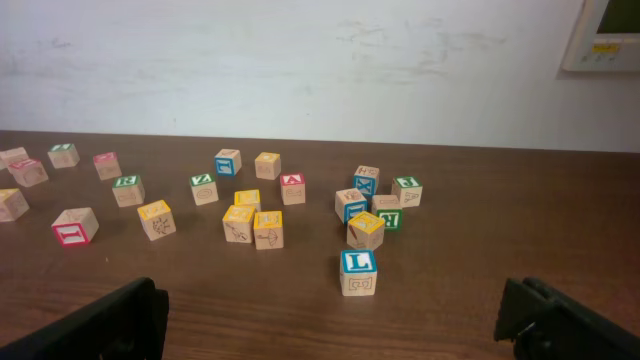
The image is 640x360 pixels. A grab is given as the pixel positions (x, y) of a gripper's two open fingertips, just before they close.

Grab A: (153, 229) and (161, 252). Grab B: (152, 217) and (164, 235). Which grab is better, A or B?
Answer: B

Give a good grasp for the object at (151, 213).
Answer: [[122, 231], [194, 221]]

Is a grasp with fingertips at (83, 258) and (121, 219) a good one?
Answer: No

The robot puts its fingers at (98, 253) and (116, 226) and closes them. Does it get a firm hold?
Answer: No

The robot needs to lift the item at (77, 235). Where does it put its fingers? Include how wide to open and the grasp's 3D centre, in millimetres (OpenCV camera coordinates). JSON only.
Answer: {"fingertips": [[43, 253], [111, 215]], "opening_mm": 79, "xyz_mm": [-279, 63, 378]}

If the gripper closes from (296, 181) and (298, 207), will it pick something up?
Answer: Yes

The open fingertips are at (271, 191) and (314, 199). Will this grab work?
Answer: Yes

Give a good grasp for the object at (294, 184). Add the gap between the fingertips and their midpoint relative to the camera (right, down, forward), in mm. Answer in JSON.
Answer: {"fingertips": [[269, 195], [315, 191]], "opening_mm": 63, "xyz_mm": [-34, 20, 452]}

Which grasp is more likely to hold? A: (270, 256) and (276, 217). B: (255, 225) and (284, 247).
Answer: A

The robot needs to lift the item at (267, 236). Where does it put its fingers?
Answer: [[253, 249], [283, 223]]

